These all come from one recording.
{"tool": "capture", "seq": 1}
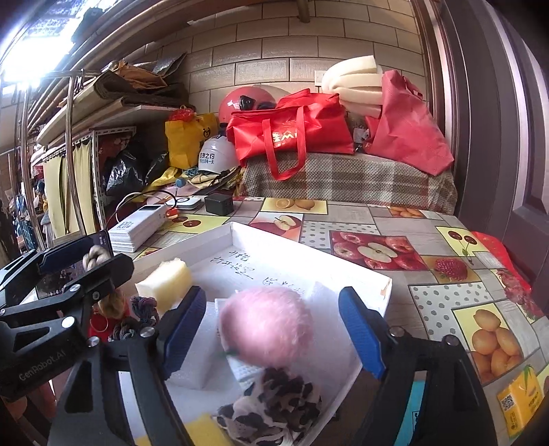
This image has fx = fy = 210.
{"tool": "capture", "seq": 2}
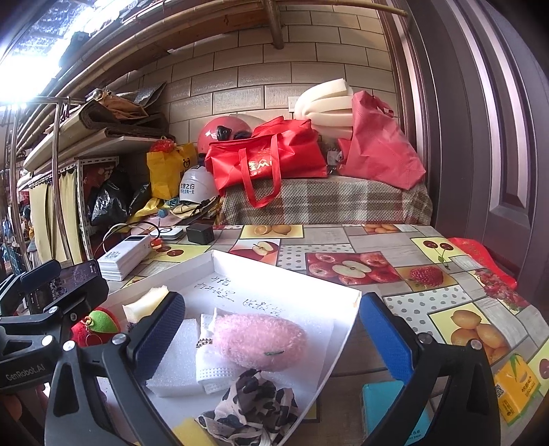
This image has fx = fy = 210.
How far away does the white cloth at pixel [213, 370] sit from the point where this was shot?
The depth is 13.5 centimetres.
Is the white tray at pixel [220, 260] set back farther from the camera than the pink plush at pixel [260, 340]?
Yes
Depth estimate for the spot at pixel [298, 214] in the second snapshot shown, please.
That's 69.9 centimetres.
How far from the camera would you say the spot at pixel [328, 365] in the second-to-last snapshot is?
Roughly 14.6 centimetres.
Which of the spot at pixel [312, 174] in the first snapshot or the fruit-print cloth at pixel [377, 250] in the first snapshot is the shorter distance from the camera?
The fruit-print cloth at pixel [377, 250] in the first snapshot sits closer.
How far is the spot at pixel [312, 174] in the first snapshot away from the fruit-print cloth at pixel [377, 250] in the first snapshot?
The distance is about 38.3 centimetres.
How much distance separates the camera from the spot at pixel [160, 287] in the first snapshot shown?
It's 18.9 centimetres away.
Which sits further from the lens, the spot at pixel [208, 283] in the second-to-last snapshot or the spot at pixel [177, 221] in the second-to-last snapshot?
The farther one is the spot at pixel [177, 221] in the second-to-last snapshot.
